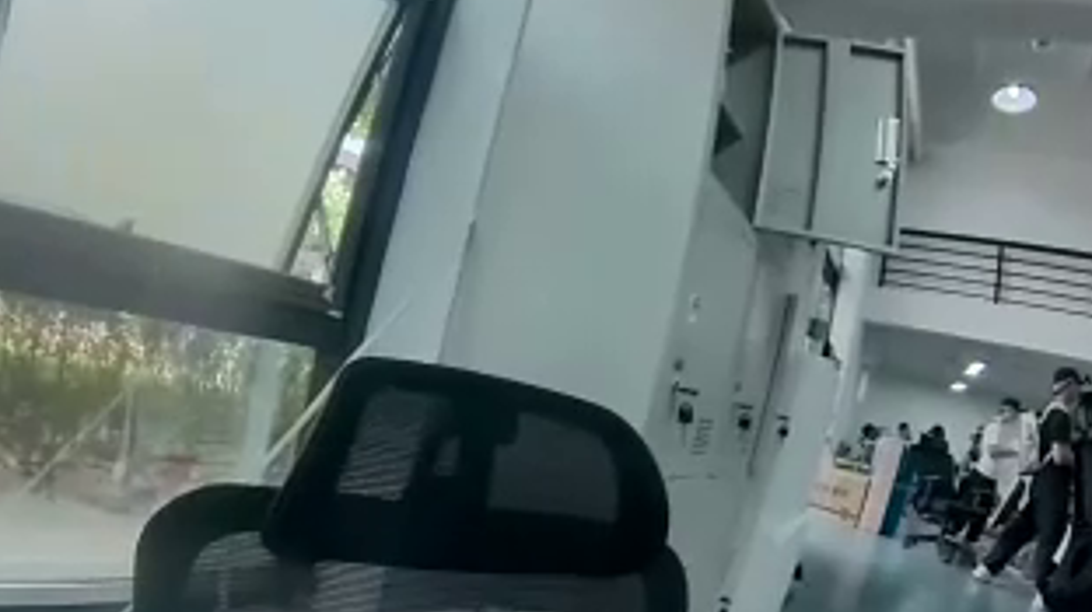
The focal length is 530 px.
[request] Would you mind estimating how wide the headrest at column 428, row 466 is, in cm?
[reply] 17.6 cm
